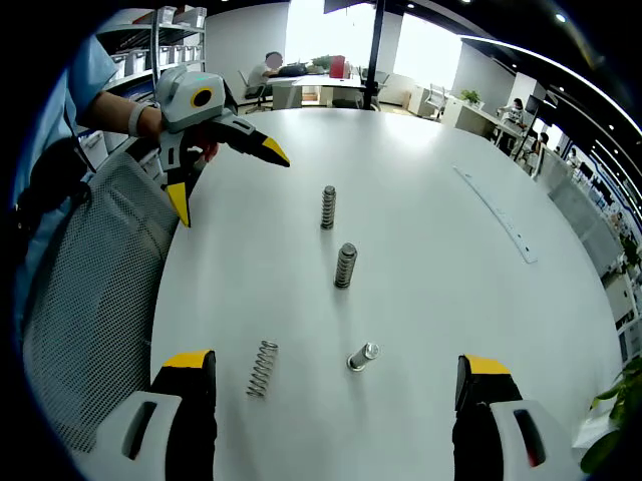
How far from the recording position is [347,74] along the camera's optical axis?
1632 mm

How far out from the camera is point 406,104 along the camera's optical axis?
11.200ft

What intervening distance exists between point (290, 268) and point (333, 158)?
0.264 m

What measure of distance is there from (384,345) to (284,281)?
0.397ft

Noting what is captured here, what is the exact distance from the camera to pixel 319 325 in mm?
194

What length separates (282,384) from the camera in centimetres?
15.7

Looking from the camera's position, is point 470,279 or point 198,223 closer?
point 470,279

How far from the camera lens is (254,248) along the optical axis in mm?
244

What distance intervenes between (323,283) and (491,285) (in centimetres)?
23.2

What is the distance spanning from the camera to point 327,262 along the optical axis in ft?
0.785

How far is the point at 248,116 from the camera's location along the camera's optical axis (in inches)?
22.83

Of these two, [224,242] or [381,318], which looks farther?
[224,242]

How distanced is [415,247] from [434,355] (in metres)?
0.140

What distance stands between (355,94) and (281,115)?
2.428m

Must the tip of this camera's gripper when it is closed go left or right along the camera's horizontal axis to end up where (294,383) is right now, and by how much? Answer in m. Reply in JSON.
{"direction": "left", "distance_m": 0.035}

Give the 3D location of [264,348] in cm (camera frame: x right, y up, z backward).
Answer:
(-5.9, -8.3, -17.1)

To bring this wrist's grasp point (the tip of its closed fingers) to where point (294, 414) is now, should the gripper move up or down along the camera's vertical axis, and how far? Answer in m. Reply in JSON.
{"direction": "down", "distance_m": 0.072}

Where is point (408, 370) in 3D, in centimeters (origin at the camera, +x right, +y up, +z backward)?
(7.4, -10.8, -16.9)

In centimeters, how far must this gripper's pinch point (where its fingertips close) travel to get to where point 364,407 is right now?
7.8

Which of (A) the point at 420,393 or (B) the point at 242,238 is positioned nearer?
(A) the point at 420,393

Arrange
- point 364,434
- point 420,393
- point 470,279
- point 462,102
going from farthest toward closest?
point 462,102 → point 470,279 → point 420,393 → point 364,434

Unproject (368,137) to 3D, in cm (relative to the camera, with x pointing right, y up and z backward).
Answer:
(9.9, 30.3, -48.4)

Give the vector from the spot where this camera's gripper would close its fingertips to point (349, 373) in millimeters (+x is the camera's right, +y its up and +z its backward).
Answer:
(13, -43, -42)

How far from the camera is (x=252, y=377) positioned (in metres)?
0.156

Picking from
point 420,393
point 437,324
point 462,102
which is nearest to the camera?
point 420,393

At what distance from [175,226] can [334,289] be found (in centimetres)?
26.9

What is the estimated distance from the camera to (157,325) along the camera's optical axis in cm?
16.9
